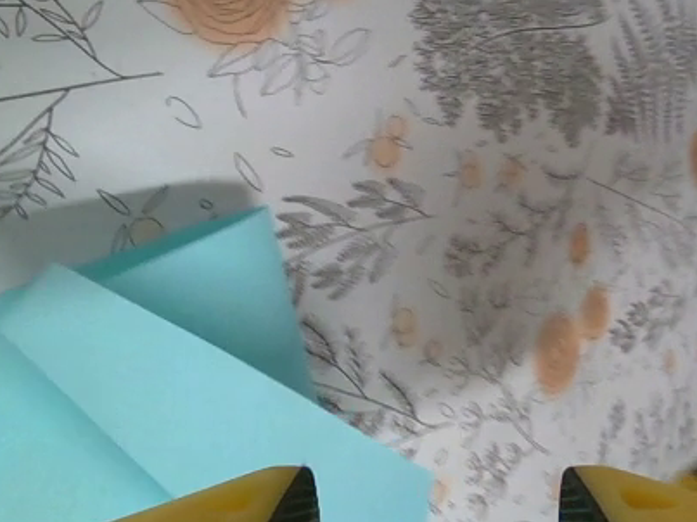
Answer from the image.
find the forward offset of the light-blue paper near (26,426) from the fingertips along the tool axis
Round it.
Looks like 5 centimetres.
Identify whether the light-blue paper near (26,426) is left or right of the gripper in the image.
Left.
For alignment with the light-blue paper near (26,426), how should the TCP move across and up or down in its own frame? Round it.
Go 9 centimetres to the left and 3 centimetres down.
